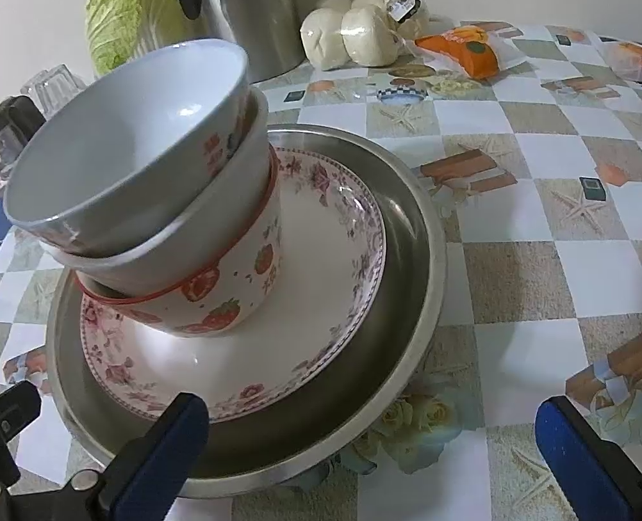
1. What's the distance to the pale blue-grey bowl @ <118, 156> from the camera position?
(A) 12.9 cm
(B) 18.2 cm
B
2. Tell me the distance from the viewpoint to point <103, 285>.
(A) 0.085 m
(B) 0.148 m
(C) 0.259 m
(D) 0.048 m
B
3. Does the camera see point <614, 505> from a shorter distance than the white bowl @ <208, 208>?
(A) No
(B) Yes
B
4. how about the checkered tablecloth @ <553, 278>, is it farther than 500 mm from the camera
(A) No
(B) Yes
A
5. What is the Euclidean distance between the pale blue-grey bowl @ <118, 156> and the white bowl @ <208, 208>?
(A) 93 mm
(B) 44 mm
A
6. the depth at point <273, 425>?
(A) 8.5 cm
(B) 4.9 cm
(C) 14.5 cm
C
